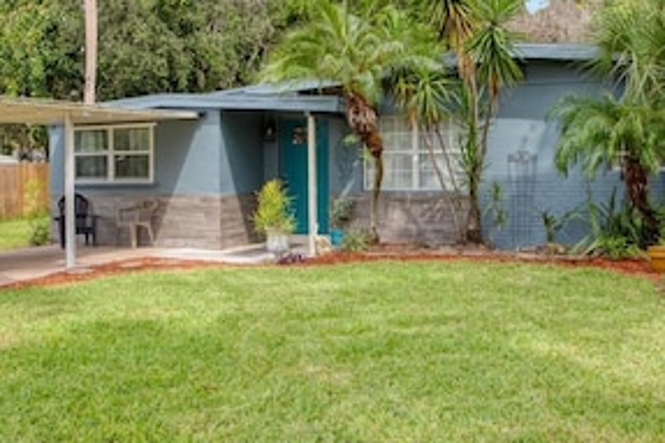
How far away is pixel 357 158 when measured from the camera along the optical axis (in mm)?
12690

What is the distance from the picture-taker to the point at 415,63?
10.6 m

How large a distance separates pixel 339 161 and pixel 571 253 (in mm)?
4044

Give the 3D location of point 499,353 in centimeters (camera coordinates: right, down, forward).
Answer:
(126, 99, 592)

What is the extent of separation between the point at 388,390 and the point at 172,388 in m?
1.44

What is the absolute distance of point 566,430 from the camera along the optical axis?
4.39 m

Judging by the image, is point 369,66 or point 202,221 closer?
point 369,66

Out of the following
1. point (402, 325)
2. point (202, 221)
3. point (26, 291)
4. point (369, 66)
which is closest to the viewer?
point (402, 325)

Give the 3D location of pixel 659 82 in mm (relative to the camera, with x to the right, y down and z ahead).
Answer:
(4175, -1794, 9772)

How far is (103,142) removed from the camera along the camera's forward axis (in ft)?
45.6

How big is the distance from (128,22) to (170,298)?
45.1ft

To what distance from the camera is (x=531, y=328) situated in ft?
22.0

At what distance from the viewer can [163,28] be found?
20.4 m

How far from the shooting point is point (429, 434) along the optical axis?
14.2 feet

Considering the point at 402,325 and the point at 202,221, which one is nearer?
the point at 402,325

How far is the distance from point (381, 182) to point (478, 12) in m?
3.01

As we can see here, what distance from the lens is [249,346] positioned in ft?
20.4

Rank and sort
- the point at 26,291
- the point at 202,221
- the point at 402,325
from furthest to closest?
the point at 202,221, the point at 26,291, the point at 402,325

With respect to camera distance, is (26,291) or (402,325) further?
(26,291)

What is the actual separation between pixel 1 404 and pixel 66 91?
16843 mm

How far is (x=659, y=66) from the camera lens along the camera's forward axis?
31.8ft

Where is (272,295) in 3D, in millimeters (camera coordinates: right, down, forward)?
(-663, 795, 8375)

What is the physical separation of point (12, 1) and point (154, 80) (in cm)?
645
